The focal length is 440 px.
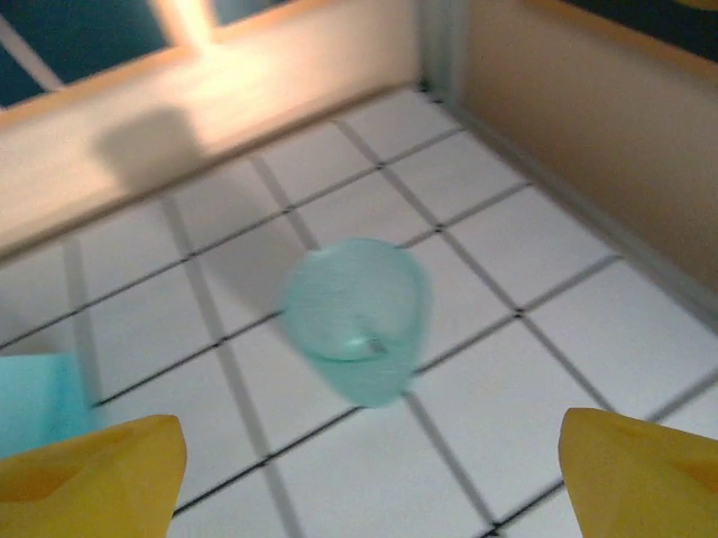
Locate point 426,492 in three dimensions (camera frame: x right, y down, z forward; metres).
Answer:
(0.040, 0.128, 0.258)

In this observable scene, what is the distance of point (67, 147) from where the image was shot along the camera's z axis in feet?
1.364

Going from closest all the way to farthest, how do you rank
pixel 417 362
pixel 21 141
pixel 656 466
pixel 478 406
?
pixel 656 466
pixel 478 406
pixel 417 362
pixel 21 141

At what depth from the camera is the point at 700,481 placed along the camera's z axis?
6.8 centimetres

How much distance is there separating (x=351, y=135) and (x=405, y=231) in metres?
0.153

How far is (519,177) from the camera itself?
40.2 centimetres

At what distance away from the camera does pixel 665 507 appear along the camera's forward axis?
61 millimetres

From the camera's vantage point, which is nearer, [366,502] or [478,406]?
[366,502]

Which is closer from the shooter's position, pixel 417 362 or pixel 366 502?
pixel 366 502

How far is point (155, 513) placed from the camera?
83 mm

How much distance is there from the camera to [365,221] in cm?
39.5

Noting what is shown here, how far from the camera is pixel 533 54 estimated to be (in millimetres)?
409

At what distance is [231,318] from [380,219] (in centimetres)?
15.3

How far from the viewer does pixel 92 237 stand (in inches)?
17.01

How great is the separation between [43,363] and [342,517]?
264 millimetres

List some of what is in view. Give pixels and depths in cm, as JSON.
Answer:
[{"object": "translucent pale-teal cup", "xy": [357, 319], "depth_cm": 26.5}]

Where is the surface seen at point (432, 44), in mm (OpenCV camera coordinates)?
(84, -261, 501)

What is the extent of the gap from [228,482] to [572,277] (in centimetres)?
28.1
